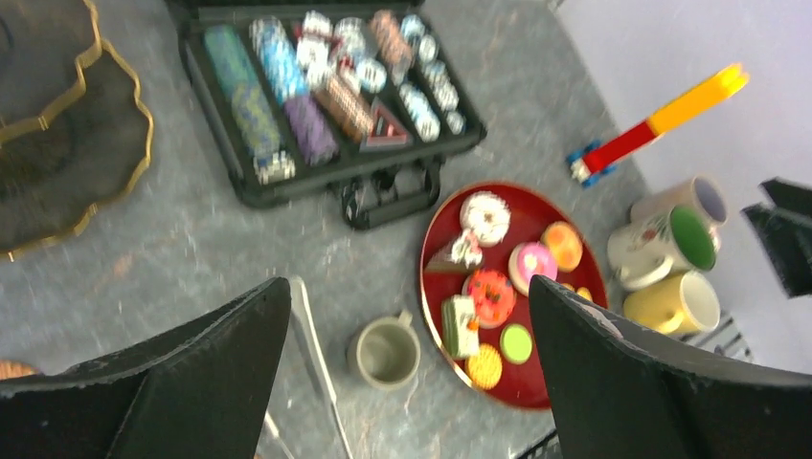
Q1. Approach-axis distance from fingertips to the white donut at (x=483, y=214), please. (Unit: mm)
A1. 281 millimeters

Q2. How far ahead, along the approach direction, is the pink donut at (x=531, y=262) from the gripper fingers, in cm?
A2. 23.1 centimeters

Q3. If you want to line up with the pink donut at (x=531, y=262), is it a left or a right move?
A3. right

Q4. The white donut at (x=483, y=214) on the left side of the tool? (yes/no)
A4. no

